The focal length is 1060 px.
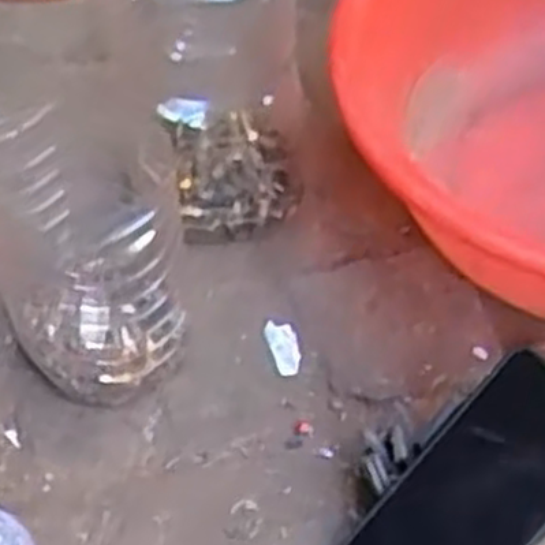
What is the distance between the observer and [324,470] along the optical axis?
59.4 cm

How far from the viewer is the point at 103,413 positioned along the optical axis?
2.067 ft

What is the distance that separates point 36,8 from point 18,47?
0.032 m

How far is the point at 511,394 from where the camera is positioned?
51.4 cm

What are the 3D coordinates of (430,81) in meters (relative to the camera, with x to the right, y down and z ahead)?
(0.108, -0.128, 0.725)

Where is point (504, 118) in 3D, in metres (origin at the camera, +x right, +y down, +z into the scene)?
(0.163, -0.108, 0.743)

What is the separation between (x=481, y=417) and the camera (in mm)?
520

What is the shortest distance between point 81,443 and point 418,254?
0.775 feet

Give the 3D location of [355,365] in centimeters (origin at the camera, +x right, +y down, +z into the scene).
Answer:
(5.0, 5.6, 63.2)

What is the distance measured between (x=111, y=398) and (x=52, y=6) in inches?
13.21

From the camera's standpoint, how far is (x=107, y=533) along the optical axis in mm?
583

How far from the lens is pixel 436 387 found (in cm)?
61.6

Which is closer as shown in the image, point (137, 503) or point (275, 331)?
point (137, 503)

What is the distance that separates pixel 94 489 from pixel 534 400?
0.844 ft

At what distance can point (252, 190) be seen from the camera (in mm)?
671

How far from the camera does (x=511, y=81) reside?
741 mm

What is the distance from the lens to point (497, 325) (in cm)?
63.6

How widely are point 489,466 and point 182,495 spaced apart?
18.0cm

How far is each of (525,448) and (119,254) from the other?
22.4 cm
